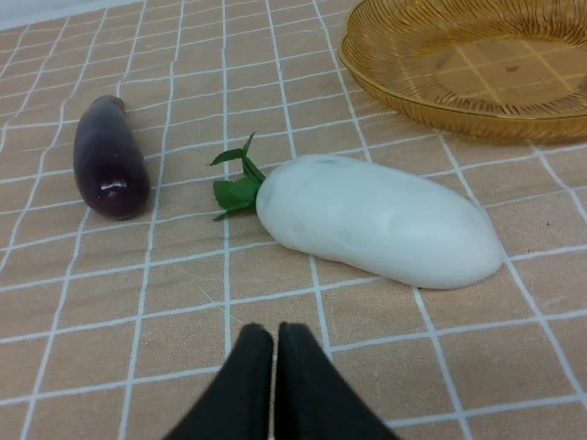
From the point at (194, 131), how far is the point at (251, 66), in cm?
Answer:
10.3 cm
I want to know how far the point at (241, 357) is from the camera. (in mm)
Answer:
97 mm
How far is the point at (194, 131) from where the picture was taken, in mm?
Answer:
419 mm
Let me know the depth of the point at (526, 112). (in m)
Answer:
0.370 m
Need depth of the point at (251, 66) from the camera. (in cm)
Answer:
48.7 cm
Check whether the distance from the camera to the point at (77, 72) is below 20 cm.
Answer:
No
